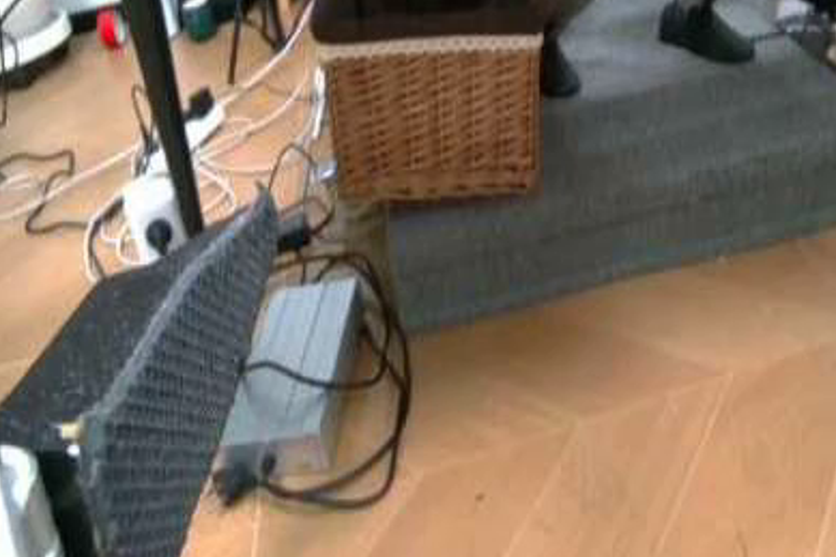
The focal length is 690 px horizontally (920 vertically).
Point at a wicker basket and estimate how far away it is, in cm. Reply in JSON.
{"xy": [458, 33], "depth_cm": 93.0}
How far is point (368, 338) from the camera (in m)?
1.012
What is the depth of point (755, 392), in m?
0.860
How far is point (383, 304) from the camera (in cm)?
107.0
